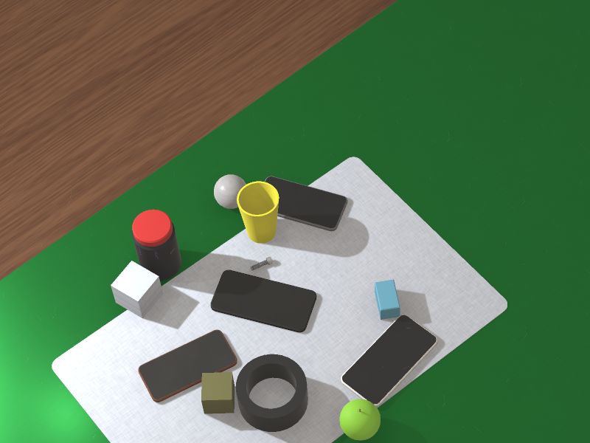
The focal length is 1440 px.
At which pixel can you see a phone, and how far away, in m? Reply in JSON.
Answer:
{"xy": [308, 204], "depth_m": 2.406}

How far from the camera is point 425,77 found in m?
2.554

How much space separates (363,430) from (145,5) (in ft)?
6.454

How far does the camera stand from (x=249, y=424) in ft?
7.212

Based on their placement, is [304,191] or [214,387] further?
[304,191]

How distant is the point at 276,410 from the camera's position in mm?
2157

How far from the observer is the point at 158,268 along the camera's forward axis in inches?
90.84

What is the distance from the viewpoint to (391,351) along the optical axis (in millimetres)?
2247

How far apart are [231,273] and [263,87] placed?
1.381m

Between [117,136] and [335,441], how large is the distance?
1591 millimetres

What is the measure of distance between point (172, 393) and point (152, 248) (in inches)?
8.98

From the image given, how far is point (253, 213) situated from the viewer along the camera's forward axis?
2.379 meters

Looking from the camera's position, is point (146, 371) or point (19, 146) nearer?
point (146, 371)

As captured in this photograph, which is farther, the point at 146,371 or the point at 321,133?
the point at 321,133

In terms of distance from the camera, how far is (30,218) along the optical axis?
346.6cm

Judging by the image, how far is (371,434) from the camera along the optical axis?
2147 millimetres

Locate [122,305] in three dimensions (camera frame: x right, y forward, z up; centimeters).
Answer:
(-27.8, 232.0, -13.5)

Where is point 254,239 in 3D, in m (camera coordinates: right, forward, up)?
(-0.066, 2.370, -0.030)
